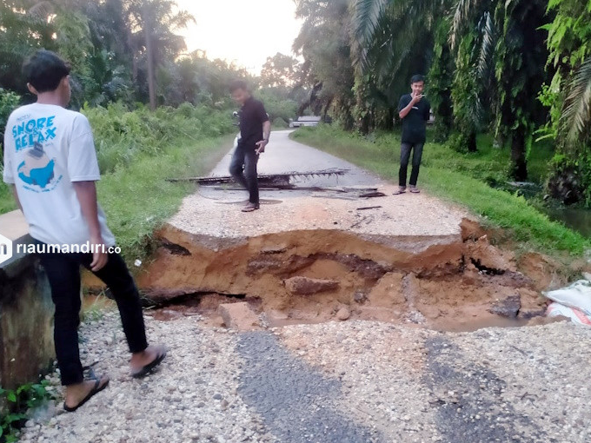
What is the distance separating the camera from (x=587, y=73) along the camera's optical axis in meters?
8.68

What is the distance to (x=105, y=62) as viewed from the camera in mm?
22995

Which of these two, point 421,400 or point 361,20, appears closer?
point 421,400

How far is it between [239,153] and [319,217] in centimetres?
138

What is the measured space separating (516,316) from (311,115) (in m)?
52.4

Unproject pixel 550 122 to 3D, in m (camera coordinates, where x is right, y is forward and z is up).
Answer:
(5.38, 11.62, 2.08)

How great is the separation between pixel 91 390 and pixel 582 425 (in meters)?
2.68

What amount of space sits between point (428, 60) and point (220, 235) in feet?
49.8

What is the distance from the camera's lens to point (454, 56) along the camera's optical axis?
15.2 metres

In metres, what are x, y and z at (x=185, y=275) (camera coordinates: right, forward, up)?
(-1.19, 6.07, -0.59)

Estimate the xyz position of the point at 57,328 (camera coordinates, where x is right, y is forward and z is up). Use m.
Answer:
(-1.24, 2.94, -0.56)

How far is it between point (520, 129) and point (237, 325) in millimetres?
10998

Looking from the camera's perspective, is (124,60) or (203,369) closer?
(203,369)

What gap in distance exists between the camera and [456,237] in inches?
246

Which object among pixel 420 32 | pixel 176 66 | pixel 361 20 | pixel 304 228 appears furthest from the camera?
pixel 176 66

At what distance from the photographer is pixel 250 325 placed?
4.71 m

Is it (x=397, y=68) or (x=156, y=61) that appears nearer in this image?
(x=397, y=68)

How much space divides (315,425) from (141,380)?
3.58 feet

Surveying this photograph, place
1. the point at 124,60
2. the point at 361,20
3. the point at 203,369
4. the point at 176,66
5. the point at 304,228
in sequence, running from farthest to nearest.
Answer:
the point at 176,66 → the point at 124,60 → the point at 361,20 → the point at 304,228 → the point at 203,369

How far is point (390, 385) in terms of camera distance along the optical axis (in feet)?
11.0

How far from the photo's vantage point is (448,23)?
1483cm

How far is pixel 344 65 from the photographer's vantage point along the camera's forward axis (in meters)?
23.2

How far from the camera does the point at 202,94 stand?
38010mm
